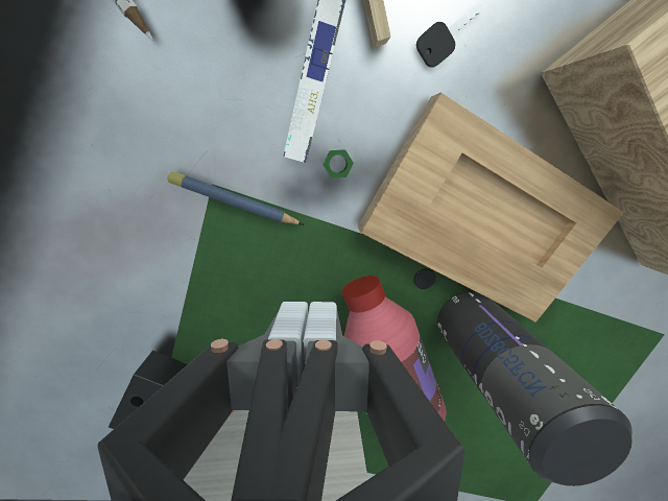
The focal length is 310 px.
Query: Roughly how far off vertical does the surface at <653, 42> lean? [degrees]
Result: 90 degrees
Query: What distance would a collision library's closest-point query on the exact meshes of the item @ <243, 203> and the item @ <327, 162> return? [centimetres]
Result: 4.1cm
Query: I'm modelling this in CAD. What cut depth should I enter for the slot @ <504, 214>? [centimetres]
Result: 0.7cm
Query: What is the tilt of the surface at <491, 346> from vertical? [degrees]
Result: 0 degrees
